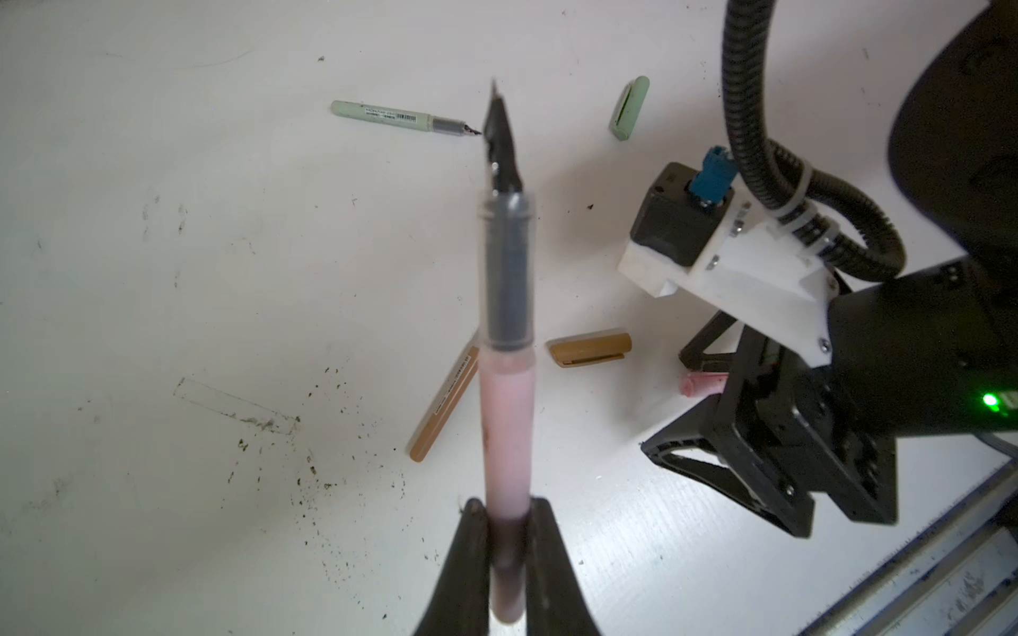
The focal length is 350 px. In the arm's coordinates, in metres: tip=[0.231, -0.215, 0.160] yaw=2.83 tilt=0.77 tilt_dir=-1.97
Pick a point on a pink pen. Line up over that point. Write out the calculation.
Pink pen: at (505, 396)
Going straight down, the gripper lands at: (508, 517)
Error right in the picture ≈ -0.004 m
Error up in the picture ≈ 0.027 m
Picture right, in the arm's axes = (cos(yaw), sin(yaw)) = (cos(2.83), sin(2.83)) = (-0.952, 0.307)
Picture up, in the arm's axes = (-sin(yaw), cos(yaw)) = (-0.307, -0.952)
Move = error right × picture right + error up × picture up = -0.004 × (-0.952, 0.307) + 0.027 × (-0.307, -0.952) = (-0.004, -0.027) m
New position = tip + move = (0.231, -0.215) + (-0.004, -0.027) = (0.227, -0.242) m
Length of the move = √((-0.004)² + (-0.027)²) = 0.027 m
Lined up to begin with (within 0.02 m)? 0.027 ≥ 0.02, so no
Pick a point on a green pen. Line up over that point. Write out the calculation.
Green pen: at (396, 115)
Going straight down, the gripper lands at: (508, 517)
Error right in the picture ≈ -0.079 m
Error up in the picture ≈ 0.251 m
Picture right, in the arm's axes = (cos(yaw), sin(yaw)) = (cos(2.83), sin(2.83)) = (-0.952, 0.307)
Picture up, in the arm's axes = (-sin(yaw), cos(yaw)) = (-0.307, -0.952)
Move = error right × picture right + error up × picture up = -0.079 × (-0.952, 0.307) + 0.251 × (-0.307, -0.952) = (-0.002, -0.263) m
New position = tip + move = (0.231, -0.215) + (-0.002, -0.263) = (0.229, -0.478) m
Length of the move = √((-0.002)² + (-0.263)²) = 0.263 m
Lined up to begin with (within 0.02 m)? 0.263 ≥ 0.02, so no
